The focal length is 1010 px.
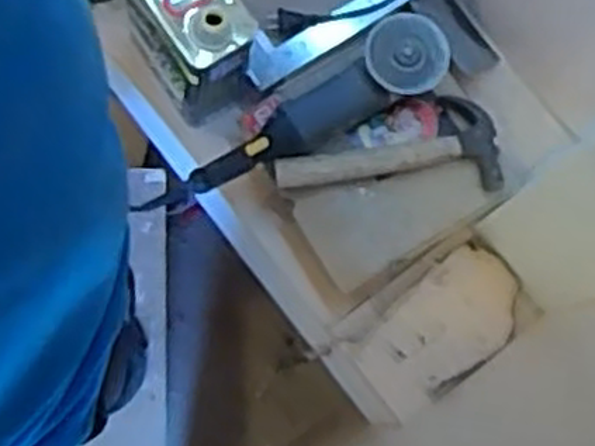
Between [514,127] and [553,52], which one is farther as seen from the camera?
[514,127]

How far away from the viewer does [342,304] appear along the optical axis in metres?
1.26

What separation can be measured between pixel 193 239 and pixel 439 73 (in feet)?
3.18

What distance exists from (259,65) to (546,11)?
346 mm

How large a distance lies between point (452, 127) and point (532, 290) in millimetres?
224

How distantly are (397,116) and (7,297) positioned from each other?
932 mm

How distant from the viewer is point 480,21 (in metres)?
1.30

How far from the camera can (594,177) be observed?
1.23 m

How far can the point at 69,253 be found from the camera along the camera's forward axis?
1.408 ft

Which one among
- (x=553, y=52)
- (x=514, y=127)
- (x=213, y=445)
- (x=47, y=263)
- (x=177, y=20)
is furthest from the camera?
(x=213, y=445)

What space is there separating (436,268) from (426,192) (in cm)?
10.8

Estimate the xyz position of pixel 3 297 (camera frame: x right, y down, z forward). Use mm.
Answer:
(-108, 27, 365)

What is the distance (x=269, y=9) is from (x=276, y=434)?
96.6 centimetres

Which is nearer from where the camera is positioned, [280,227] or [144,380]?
[280,227]

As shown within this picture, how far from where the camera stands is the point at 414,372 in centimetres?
127.1

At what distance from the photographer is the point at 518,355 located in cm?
126.8

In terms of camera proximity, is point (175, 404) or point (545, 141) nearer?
point (545, 141)

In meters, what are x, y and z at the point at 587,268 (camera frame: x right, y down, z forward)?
(0.341, 0.052, 1.239)

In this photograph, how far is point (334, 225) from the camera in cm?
124.3

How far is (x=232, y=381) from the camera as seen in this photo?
2.00 meters

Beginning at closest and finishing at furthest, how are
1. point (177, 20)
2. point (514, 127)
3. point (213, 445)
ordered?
point (177, 20) → point (514, 127) → point (213, 445)

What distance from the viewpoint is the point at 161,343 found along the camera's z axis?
4.937ft

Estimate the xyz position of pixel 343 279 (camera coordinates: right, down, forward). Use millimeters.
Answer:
(54, 67, 1220)
